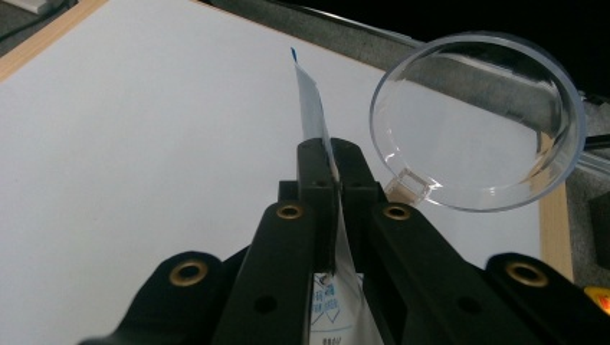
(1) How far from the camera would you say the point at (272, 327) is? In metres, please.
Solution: About 0.048 metres from the camera.
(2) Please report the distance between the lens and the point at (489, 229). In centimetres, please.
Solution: The depth is 27.8 centimetres.
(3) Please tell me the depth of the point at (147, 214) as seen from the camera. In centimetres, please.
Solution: Roughly 24.2 centimetres.
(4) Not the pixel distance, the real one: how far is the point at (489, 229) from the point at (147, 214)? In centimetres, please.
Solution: About 29.1 centimetres.
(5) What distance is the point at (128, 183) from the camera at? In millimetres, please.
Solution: About 253 millimetres from the camera.
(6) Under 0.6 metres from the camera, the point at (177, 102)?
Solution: Yes.
